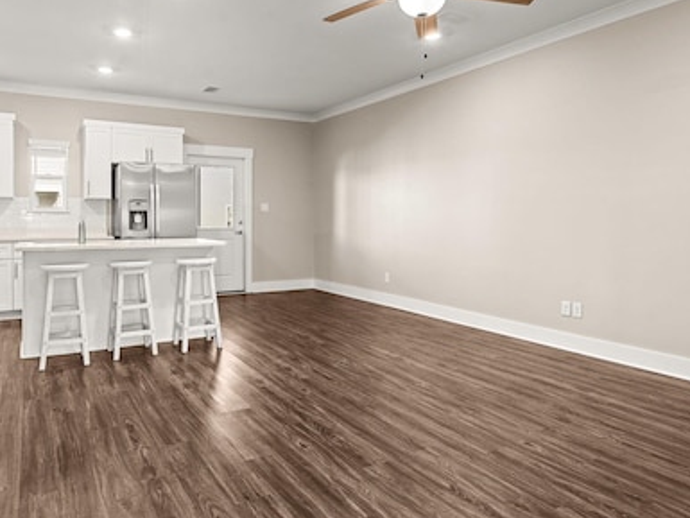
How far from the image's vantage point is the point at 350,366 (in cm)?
400

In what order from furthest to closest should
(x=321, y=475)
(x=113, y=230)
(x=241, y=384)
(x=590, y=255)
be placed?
(x=113, y=230) > (x=590, y=255) > (x=241, y=384) > (x=321, y=475)

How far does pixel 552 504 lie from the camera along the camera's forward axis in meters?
2.24

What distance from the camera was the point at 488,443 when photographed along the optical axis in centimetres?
277

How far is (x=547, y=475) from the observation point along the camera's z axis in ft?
8.12

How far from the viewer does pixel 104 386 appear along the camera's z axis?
3.42 meters

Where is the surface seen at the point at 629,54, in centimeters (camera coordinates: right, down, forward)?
(220, -161, 409)

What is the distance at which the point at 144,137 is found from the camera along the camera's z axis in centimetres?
629

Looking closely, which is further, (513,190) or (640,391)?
(513,190)

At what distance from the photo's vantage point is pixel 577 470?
254 cm

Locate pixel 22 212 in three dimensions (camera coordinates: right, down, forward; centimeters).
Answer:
(-392, -57, 586)

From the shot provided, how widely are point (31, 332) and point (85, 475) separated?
218cm

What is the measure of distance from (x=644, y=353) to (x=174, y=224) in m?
4.66

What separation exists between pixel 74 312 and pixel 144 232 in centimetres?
191

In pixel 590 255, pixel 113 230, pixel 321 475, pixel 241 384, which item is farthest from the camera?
pixel 113 230

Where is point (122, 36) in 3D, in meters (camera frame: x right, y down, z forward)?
(-2.05, -2.05, 4.39)

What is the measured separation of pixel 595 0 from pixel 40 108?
19.7 feet

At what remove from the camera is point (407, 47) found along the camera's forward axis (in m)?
4.97

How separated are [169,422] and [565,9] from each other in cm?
420

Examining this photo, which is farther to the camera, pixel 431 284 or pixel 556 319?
pixel 431 284

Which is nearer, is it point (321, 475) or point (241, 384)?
point (321, 475)

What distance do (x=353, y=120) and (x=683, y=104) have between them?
4.14m

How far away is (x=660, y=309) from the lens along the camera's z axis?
4064mm
